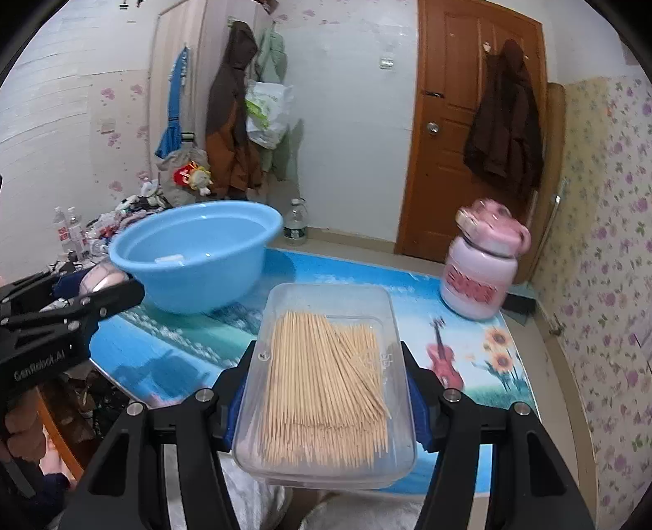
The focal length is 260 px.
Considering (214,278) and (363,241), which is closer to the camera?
(214,278)

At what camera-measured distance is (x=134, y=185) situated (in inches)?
43.64

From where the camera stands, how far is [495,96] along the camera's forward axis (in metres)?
0.961

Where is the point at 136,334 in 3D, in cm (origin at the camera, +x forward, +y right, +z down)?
(24.8, -24.2, 8.4)

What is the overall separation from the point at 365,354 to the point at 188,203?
1.240 meters

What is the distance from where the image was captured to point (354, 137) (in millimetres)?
1496

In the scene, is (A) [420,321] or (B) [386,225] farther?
(B) [386,225]

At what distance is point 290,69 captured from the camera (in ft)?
4.459

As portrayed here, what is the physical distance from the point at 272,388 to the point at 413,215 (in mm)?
1674

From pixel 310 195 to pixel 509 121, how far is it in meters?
1.430

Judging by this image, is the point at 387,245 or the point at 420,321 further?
the point at 387,245

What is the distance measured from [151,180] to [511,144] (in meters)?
2.096

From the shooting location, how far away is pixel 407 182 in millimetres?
1520

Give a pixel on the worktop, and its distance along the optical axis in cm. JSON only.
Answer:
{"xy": [409, 293], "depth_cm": 37.9}

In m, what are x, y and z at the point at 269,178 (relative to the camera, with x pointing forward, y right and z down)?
(1.786, -0.423, -0.645)

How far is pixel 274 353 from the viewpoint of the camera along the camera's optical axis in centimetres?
10.9

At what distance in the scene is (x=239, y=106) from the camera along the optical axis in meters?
0.982

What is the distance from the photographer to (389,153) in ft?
4.861
